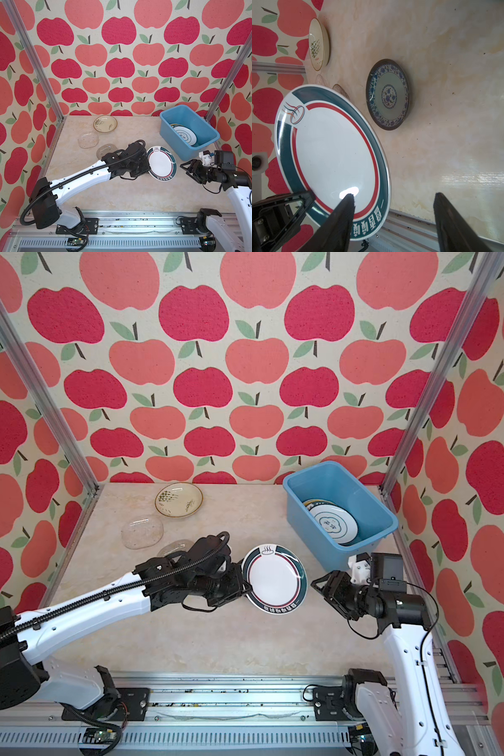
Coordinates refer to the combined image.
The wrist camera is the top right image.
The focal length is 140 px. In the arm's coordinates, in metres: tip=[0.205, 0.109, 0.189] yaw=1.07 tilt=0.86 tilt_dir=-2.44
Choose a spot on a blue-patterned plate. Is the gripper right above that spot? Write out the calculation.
Blue-patterned plate: pixel (388, 94)
Spot straight below the gripper: (477, 139)
Gap right in the image: about -0.198 m
Gap up in the image: about 0.059 m
Image right, in the arm's axes = (cos(yaw), sin(yaw)) = (cos(1.07), sin(1.07)) = (0.480, 0.877)
Image up, in the arm's axes = (-sin(yaw), cos(yaw)) = (-0.877, 0.480)
Move = gap right * image right + gap up * image up = -0.198 * (0.480, 0.877) + 0.059 * (-0.877, 0.480) = (-0.147, -0.145) m
New position = tip + move = (0.205, 0.109) + (-0.147, -0.145) = (0.058, -0.036) m
Distance to move = sqrt((-0.147)^2 + (-0.145)^2) = 0.206 m
Lined up (within 0.02 m)? 0.206 >= 0.02, so no
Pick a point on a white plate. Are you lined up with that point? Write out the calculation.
White plate: pixel (332, 153)
Spot straight below the gripper: (477, 139)
Gap right in the image: about -0.117 m
Gap up in the image: about -0.006 m
Image right, in the arm's axes = (cos(yaw), sin(yaw)) = (cos(1.07), sin(1.07)) = (0.480, 0.877)
Image up, in the arm's axes = (-sin(yaw), cos(yaw)) = (-0.877, 0.480)
Move = gap right * image right + gap up * image up = -0.117 * (0.480, 0.877) + (-0.006) * (-0.877, 0.480) = (-0.051, -0.105) m
New position = tip + move = (0.205, 0.109) + (-0.051, -0.105) = (0.154, 0.004) m
Distance to move = sqrt((-0.051)^2 + (-0.105)^2) = 0.117 m
Lined up (within 0.02 m)? 0.117 >= 0.02, so no
